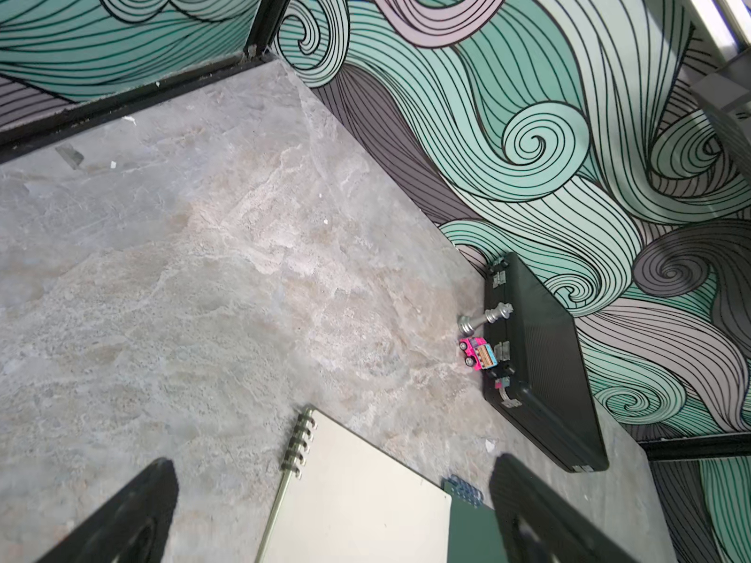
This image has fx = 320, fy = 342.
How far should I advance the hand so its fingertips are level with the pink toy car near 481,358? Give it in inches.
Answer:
11.6 inches.
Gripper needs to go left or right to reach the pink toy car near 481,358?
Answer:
Right.
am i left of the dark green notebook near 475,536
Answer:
Yep.
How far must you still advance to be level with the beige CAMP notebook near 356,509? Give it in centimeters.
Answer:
10.2 centimeters.
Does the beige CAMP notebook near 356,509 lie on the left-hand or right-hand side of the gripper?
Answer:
Right.
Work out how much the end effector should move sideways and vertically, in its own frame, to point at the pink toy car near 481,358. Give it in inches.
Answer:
8.3 inches right, then 7.8 inches down.
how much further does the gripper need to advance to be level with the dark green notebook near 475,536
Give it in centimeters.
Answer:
12.7 centimeters.
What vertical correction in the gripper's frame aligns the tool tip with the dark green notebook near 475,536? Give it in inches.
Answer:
11.4 inches down.
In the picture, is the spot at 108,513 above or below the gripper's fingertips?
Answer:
Below.
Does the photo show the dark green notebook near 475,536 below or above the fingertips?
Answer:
Below.
